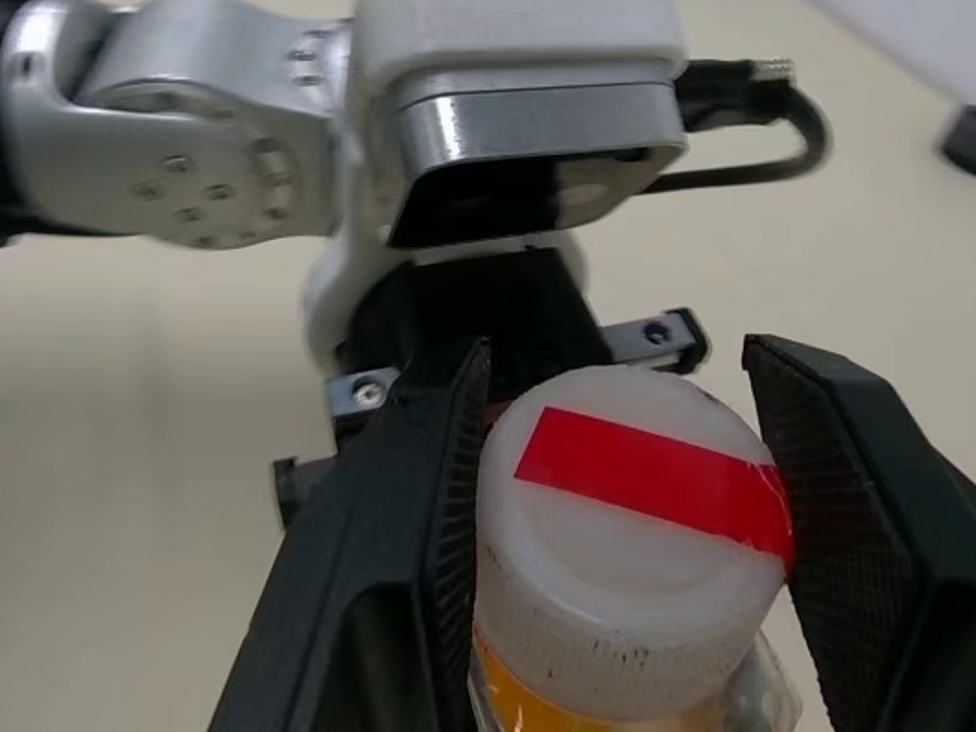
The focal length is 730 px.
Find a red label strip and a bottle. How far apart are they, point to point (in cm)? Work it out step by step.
Red label strip: at (633, 469), depth ≈ 8.5 cm
Bottle: at (633, 524), depth ≈ 8.1 cm
Difference across the image ≈ 0.5 cm
Depth difference = 8.5 - 8.1 = 0.4 cm
Total distance = sqrt(difference across the image^2 + depth difference^2) = sqrt(0.5^2 + 0.4^2) = 0.6 cm
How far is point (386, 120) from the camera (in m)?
0.101
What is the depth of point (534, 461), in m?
0.086
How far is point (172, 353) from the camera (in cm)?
29.3
